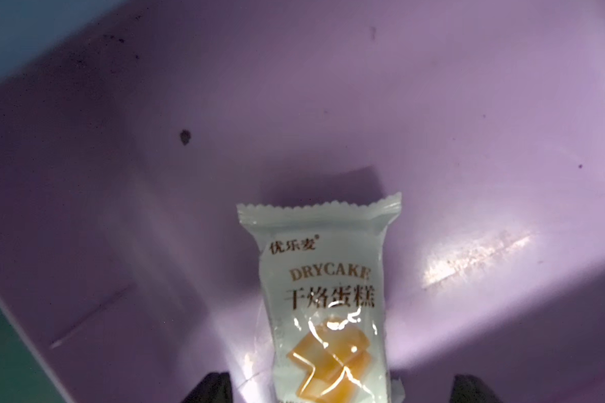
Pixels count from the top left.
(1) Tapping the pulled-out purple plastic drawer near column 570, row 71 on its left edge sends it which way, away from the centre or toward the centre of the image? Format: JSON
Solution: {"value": "away from the centre"}
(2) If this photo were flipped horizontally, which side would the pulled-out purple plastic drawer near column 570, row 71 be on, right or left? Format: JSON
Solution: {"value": "left"}
